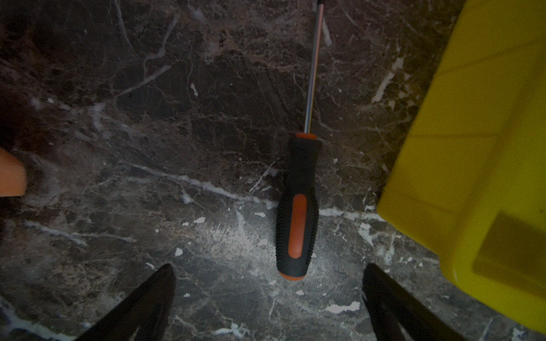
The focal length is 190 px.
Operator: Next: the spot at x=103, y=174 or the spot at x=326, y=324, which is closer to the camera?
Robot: The spot at x=103, y=174.
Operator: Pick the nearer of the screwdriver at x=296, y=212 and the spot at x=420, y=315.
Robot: The spot at x=420, y=315.
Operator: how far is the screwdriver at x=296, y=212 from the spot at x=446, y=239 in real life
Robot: 8.0 cm.
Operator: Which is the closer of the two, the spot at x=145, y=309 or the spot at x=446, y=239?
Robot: The spot at x=145, y=309.
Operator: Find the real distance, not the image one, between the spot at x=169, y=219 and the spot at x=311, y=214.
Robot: 11.2 cm.
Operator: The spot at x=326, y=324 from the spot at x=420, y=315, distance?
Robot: 14.1 cm.
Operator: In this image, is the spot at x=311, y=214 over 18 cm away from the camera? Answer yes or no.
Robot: No.
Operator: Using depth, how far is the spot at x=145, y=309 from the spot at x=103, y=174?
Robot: 11.9 cm.
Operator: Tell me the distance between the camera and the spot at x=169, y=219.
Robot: 15.4 cm.
